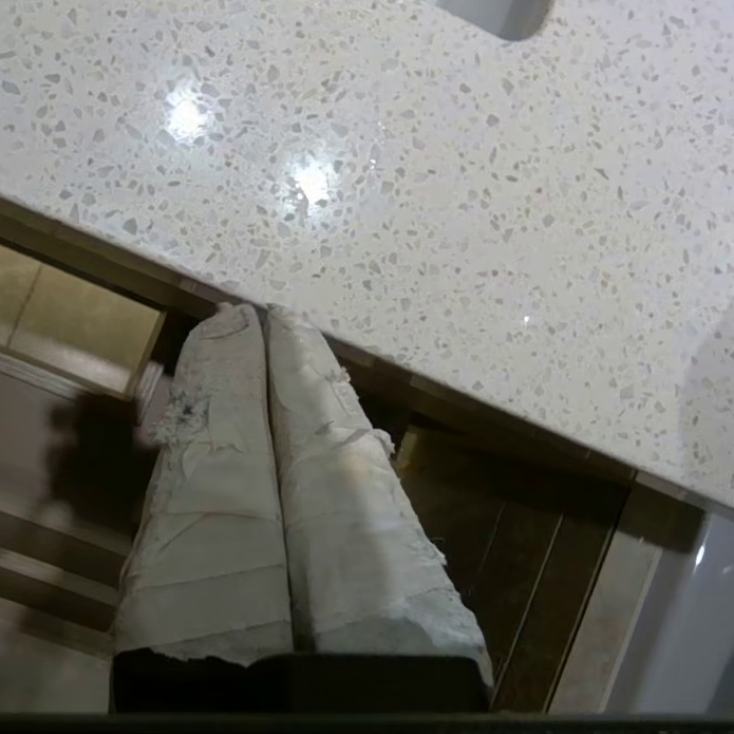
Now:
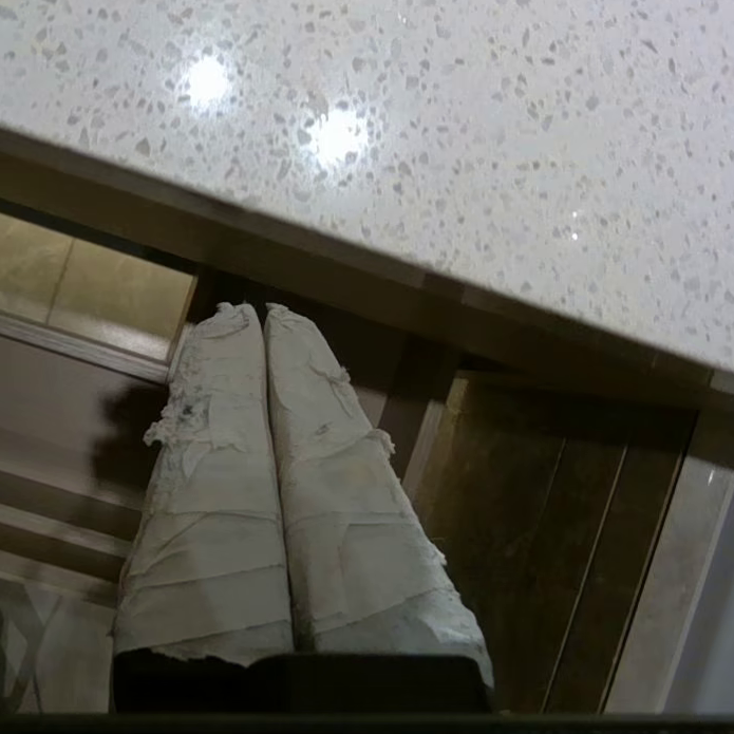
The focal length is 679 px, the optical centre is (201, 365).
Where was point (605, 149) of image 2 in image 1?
[557, 263]
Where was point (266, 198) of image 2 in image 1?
[244, 284]
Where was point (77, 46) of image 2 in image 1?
[75, 125]
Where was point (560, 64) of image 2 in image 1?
[522, 183]
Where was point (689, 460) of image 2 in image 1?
[618, 535]
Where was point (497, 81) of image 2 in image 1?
[465, 193]
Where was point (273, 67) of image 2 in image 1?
[259, 161]
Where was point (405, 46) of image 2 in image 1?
[382, 154]
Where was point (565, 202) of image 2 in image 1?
[518, 309]
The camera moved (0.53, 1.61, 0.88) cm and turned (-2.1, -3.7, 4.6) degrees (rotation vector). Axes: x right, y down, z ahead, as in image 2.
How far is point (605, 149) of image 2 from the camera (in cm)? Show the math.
Match in image 1: (557, 263)
Lens distortion: small
Without the rotation = (557, 263) rotated by (2.1, 3.7, -4.6) degrees = (607, 202)
Shift in y = 202 - 149 = 53 px
Pixels from centre = 202 - 365 = -163 px
Depth = (focal length * move down - pixels from centre * move ahead) / shift = (679 * 1.61 - (-163) * 0.88) / 53 = (1093.19 - (-143.44)) / 53 = 1236.63 / 53 = 23.3 cm
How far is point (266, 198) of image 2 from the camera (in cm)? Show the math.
Match in image 1: (244, 284)
Lens distortion: small
Without the rotation = (244, 284) rotated by (2.1, 3.7, -4.6) degrees = (281, 253)
Shift in y = 253 - 198 = 55 px
Pixels from centre = 253 - 365 = -112 px
Depth = (focal length * move down - pixels from centre * move ahead) / shift = (679 * 1.61 - (-112) * 0.88) / 55 = (1093.19 - (-98.56)) / 55 = 1191.75 / 55 = 21.7 cm
